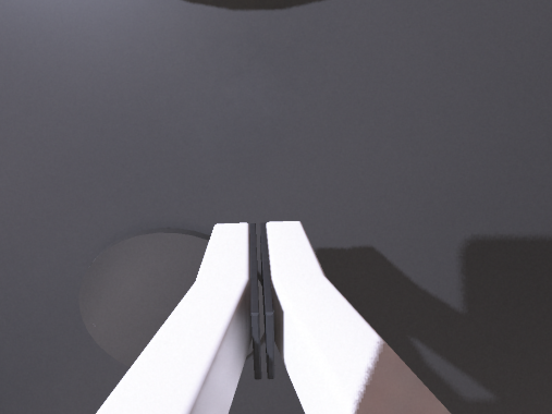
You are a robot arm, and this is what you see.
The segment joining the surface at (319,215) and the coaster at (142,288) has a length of 8.3 cm.
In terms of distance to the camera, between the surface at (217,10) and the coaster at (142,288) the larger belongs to the coaster at (142,288).
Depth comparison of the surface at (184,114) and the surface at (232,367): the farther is the surface at (184,114).
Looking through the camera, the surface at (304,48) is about 12.2 cm away.
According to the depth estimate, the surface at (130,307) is 16.0 cm from the camera.
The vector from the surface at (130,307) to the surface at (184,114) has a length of 9.1 cm.
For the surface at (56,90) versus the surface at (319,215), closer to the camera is the surface at (56,90).
